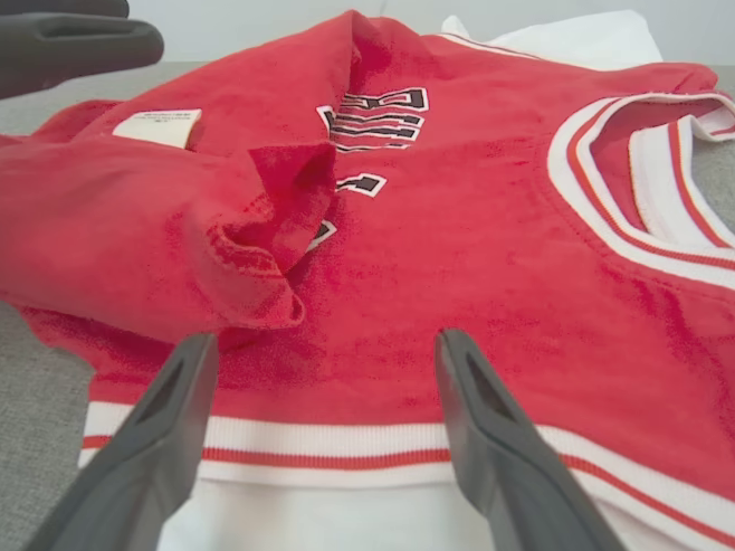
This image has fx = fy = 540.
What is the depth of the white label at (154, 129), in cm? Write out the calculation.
Real size ≈ 2.9 cm
Endpoints: (114, 129), (192, 129)
Apparent size = 192 − 114 = 78 px
Depth = focal length × real size ÷ apparent size = 540 × 2.9 ÷ 78 = 20.1 cm
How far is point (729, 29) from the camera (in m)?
0.444
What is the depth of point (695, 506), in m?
0.117
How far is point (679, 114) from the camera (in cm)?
22.8
